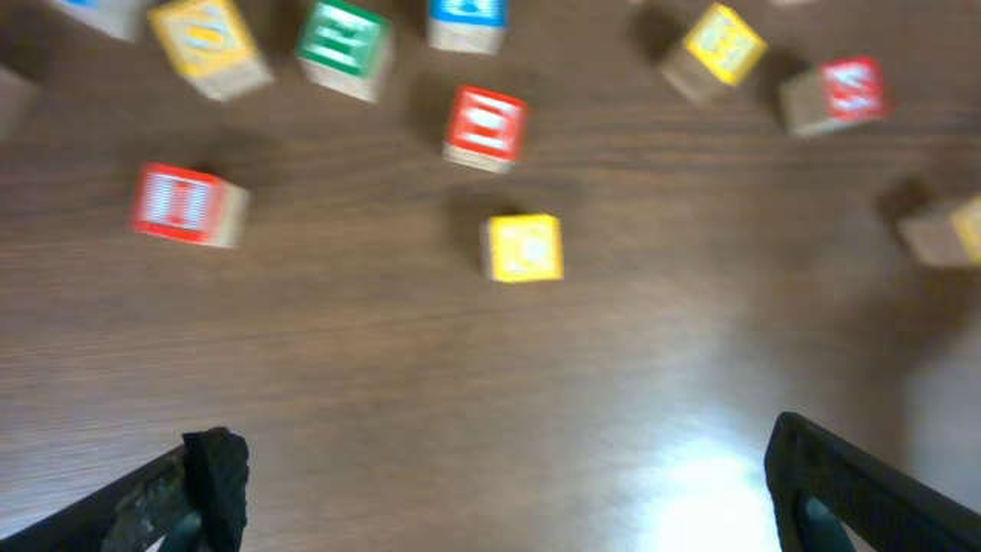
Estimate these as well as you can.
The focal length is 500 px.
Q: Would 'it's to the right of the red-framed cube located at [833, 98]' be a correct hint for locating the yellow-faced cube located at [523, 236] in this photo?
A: no
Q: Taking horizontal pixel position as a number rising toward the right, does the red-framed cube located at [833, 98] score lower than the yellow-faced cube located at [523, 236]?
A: no
